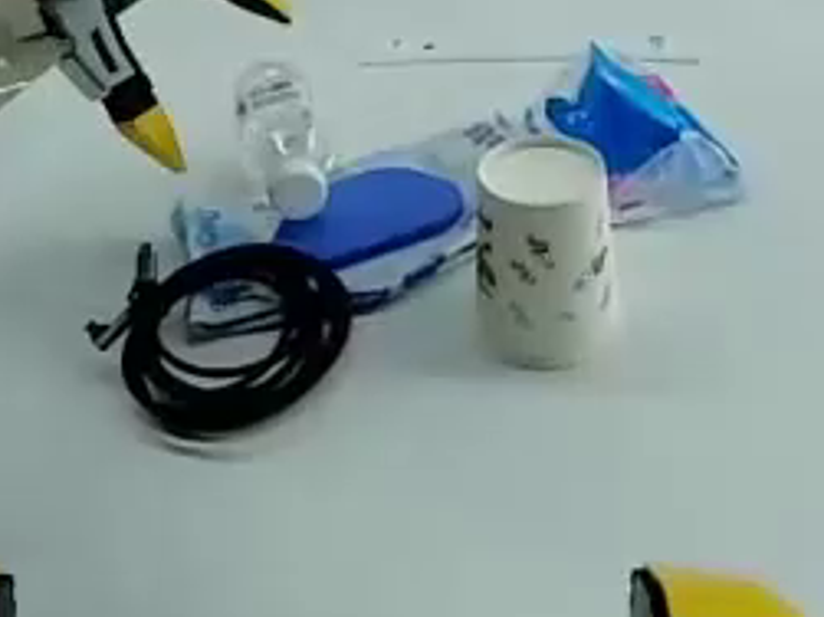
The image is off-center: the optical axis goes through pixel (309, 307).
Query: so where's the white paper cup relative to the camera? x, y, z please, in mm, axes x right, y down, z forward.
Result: [88, -9, 262]
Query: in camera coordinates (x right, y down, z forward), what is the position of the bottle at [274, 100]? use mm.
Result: [-27, -117, 424]
